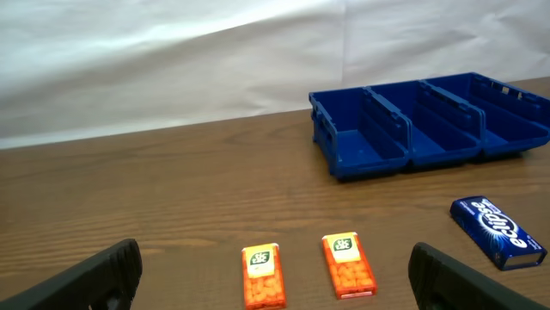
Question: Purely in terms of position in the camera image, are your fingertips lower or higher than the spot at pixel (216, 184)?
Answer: lower

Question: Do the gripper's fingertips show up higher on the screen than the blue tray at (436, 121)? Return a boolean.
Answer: false

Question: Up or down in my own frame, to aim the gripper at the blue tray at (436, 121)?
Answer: down

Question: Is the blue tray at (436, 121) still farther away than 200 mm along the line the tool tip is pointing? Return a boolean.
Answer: true

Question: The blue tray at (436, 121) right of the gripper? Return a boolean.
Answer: true

